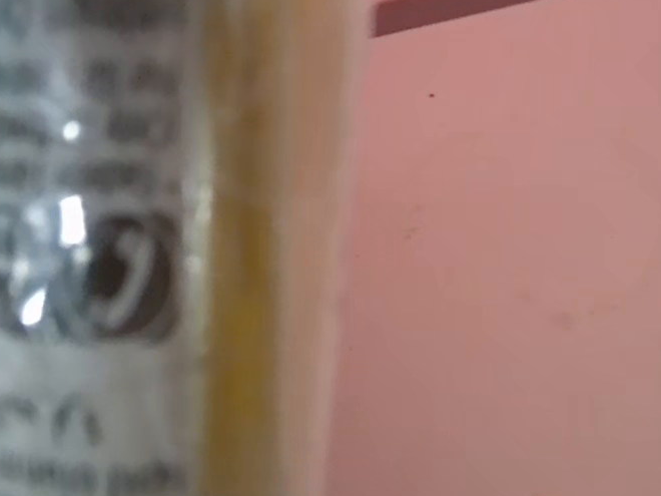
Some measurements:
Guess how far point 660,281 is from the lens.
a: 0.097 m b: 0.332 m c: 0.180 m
c
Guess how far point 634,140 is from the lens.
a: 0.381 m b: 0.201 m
b
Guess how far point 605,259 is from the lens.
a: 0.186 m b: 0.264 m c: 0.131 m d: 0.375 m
a
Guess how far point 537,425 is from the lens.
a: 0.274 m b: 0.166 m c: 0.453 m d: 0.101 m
b
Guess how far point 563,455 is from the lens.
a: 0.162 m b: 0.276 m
a
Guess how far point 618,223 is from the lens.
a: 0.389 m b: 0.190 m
b
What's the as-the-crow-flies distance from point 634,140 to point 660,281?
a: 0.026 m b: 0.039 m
b
